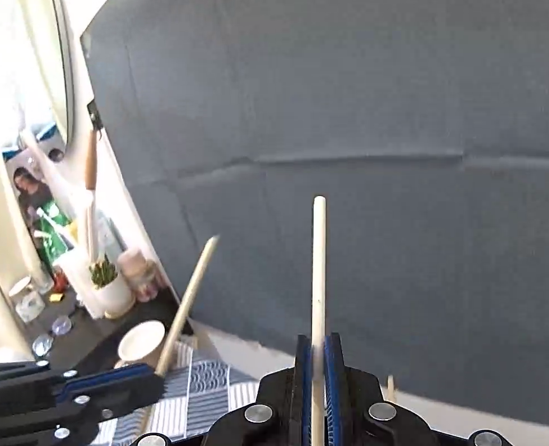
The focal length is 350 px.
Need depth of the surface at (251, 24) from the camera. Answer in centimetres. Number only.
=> 27.9
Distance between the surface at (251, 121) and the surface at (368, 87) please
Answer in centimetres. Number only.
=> 13.1
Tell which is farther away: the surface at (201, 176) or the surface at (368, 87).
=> surface at (201, 176)
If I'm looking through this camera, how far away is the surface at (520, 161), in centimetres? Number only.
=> 18.5
